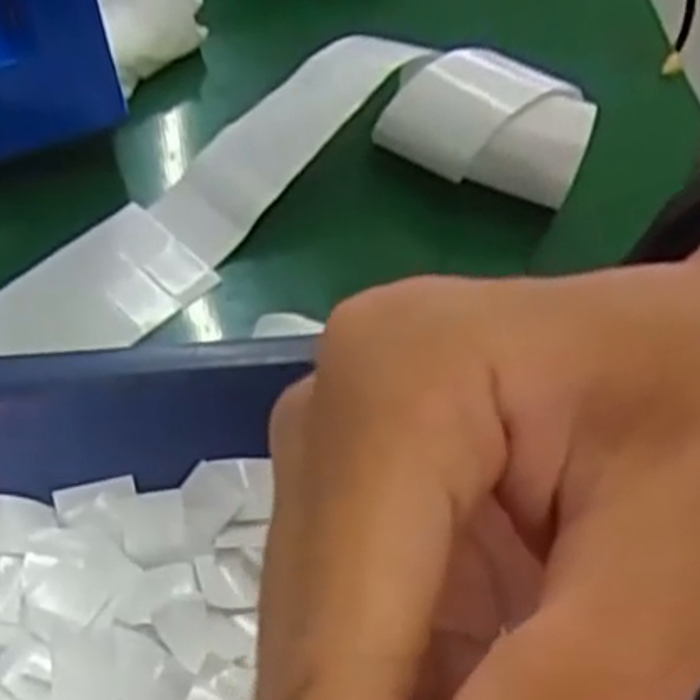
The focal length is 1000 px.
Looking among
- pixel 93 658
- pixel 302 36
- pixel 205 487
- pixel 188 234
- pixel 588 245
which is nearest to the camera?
pixel 93 658

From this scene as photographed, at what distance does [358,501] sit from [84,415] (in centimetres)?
12.9

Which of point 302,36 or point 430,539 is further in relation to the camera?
point 302,36

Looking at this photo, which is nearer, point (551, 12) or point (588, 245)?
point (588, 245)

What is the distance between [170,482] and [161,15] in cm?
16.4

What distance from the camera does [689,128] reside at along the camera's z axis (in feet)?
1.201

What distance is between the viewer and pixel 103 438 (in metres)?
0.236

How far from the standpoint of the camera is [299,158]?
0.306 metres

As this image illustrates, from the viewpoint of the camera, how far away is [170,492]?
0.241 meters

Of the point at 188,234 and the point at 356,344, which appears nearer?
the point at 356,344

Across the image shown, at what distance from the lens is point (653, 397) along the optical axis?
0.134m

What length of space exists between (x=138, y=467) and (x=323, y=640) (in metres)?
0.135

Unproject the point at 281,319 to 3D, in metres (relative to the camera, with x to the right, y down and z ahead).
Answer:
(-0.018, -0.007, 0.256)

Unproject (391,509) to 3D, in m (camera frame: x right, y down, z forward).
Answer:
(0.005, 0.019, 0.120)

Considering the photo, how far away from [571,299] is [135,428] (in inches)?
5.01

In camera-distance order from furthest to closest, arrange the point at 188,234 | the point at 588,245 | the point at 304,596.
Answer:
the point at 588,245 → the point at 188,234 → the point at 304,596

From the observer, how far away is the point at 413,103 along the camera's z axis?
0.313 meters

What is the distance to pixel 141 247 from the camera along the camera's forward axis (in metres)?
0.297

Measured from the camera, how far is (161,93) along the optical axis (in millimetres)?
347

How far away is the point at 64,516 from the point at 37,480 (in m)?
0.011

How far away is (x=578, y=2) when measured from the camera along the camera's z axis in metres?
0.424

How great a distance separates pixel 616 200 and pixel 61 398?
0.623 ft

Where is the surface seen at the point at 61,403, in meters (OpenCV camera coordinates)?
(-0.069, 0.013, 0.231)
